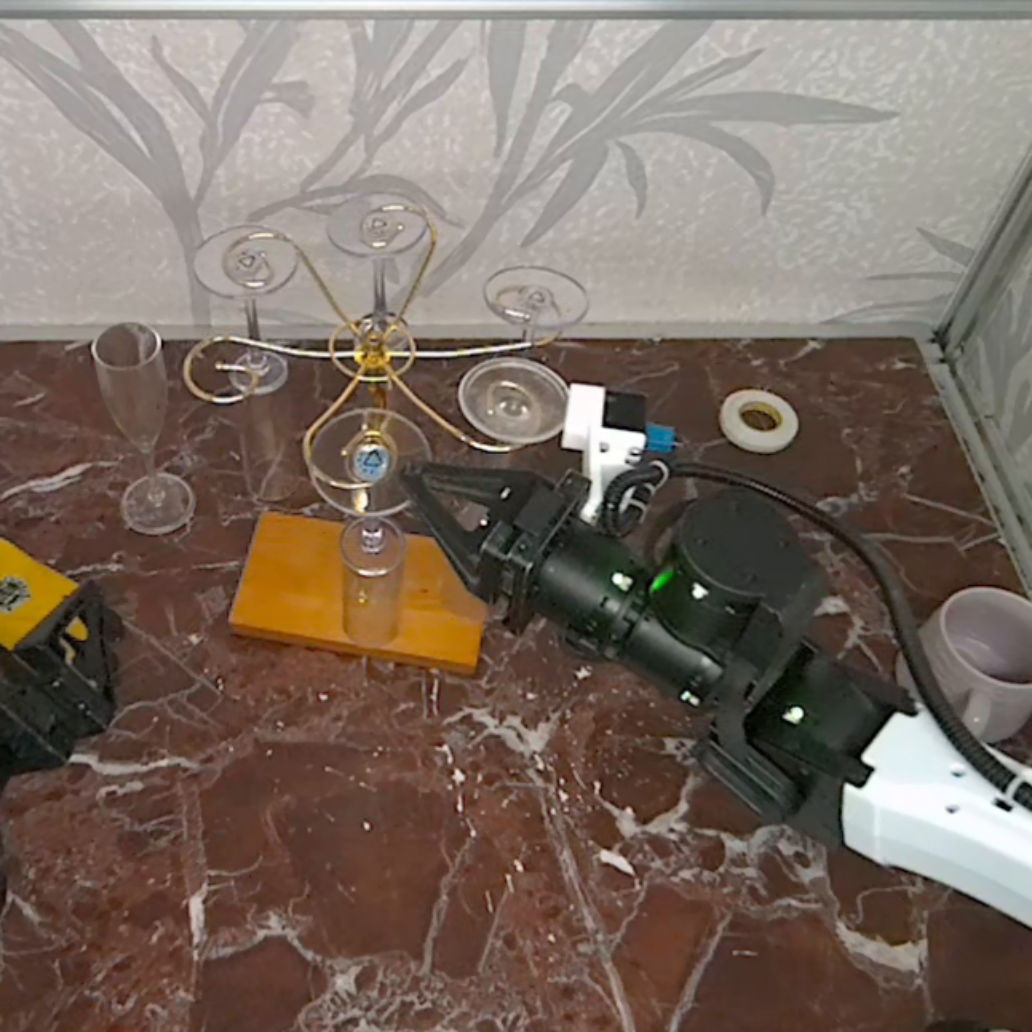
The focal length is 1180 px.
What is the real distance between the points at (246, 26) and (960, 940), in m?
0.910
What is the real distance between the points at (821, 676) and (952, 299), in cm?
82.3
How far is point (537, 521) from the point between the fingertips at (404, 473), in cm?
10.1
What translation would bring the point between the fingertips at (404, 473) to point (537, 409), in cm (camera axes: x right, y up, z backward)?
8.5, 3.8, -5.0
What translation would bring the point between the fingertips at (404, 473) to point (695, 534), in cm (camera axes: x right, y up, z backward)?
12.8, -2.4, 13.7
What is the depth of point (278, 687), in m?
0.978
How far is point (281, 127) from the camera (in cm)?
109.4
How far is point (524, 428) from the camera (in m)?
0.721
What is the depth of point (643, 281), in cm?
123.9
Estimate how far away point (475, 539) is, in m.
0.636
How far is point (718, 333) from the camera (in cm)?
125.3
